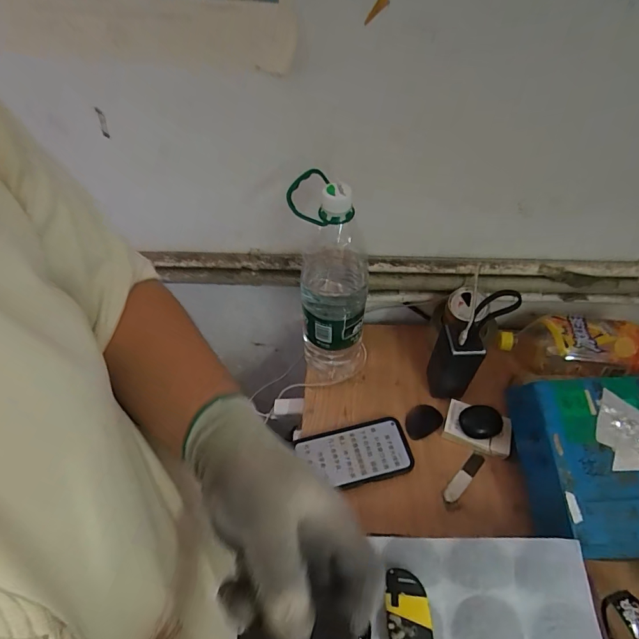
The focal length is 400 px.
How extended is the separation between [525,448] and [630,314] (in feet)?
1.16

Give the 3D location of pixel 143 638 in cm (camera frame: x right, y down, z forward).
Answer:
(-9.9, 17.9, 22.5)

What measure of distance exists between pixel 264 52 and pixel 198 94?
8.1 centimetres

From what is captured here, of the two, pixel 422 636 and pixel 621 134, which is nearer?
pixel 422 636

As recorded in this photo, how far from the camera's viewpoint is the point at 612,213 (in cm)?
57.7

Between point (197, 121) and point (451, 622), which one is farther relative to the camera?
point (197, 121)

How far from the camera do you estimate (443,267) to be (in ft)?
2.00

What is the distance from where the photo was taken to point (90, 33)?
394 millimetres

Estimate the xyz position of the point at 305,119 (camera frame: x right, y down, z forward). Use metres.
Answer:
(-0.015, -0.215, 0.431)

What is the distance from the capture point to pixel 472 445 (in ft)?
1.89

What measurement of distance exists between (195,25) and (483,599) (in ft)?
2.00

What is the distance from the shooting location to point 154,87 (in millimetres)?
419

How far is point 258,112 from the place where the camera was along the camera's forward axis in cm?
44.3

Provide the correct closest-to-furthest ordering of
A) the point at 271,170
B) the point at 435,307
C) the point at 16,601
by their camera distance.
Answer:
the point at 16,601
the point at 271,170
the point at 435,307

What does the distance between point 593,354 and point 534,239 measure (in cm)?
19.5

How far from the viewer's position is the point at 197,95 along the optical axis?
1.381ft

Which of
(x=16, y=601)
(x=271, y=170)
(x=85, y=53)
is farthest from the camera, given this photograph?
(x=271, y=170)

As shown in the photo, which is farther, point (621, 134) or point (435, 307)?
point (435, 307)

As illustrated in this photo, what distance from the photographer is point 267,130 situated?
1.543ft

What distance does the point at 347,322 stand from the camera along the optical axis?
54.5cm

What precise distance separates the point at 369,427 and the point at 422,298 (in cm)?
22.9

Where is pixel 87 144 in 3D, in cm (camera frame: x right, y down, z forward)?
(-28.9, -21.8, 49.9)

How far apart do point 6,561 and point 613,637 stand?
0.60 m
